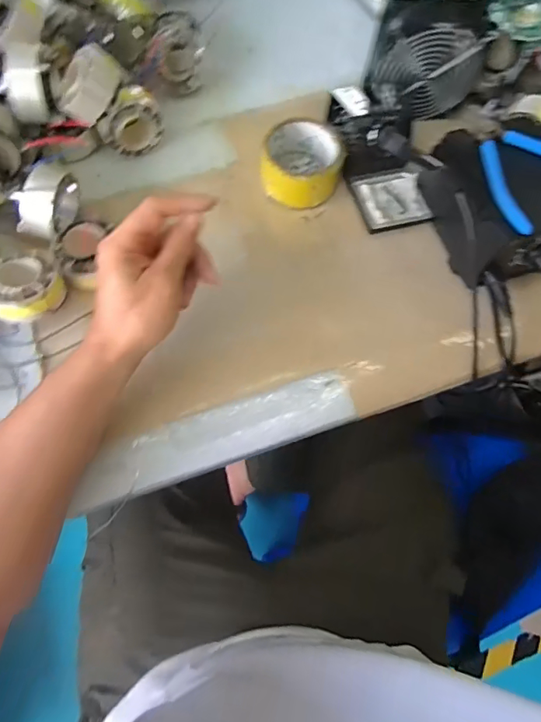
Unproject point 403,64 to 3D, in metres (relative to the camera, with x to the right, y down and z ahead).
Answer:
(0.144, -0.321, 0.512)

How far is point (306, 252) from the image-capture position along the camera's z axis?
503 millimetres

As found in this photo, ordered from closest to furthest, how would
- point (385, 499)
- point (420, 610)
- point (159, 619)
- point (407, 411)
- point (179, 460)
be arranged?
1. point (179, 460)
2. point (159, 619)
3. point (420, 610)
4. point (385, 499)
5. point (407, 411)

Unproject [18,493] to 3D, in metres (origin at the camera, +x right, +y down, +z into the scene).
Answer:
(-0.183, 0.096, 0.344)

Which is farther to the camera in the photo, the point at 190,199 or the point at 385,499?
the point at 385,499

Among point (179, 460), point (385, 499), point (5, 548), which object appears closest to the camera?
point (5, 548)

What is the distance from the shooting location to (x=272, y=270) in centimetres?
49.1

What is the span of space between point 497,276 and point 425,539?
33.2 cm

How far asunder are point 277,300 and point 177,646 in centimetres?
36.6

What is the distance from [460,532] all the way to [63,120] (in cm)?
67.4

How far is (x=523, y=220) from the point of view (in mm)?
412

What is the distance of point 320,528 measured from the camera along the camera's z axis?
581 millimetres

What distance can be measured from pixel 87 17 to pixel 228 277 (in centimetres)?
34.0

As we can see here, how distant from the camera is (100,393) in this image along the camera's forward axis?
1.194ft

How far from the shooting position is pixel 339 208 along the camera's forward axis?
0.526 m

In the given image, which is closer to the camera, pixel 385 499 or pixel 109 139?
pixel 109 139

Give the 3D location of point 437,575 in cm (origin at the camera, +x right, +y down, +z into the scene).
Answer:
(20.1, 25.8, 57.1)

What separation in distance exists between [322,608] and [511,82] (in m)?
0.661

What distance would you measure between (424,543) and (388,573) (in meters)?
0.066

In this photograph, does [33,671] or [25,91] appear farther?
[33,671]

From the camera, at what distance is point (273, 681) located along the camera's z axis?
0.401m

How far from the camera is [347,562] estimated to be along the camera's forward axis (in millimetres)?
556

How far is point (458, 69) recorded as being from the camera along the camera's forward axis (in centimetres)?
53.4
